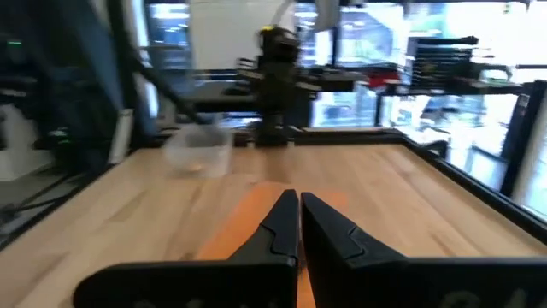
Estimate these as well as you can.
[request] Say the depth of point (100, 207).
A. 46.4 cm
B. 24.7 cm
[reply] A
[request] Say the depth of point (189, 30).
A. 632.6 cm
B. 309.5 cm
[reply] B
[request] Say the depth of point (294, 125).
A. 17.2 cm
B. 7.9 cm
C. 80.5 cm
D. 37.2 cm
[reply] C
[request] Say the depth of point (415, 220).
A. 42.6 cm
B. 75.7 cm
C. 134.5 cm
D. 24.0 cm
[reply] A
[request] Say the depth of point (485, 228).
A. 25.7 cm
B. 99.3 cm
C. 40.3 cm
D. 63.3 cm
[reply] C
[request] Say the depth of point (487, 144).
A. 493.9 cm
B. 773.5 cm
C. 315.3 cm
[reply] C
